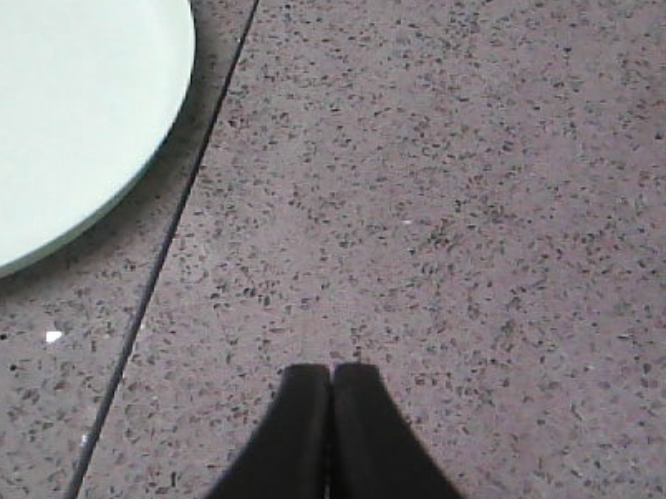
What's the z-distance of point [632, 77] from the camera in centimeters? ~30 cm
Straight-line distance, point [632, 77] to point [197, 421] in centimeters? ~20 cm
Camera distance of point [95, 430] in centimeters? ~23 cm
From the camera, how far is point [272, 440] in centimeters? ~9 cm
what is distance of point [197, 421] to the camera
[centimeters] ~23 cm
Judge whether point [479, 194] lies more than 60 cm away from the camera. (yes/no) no
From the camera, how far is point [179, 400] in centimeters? ~23 cm
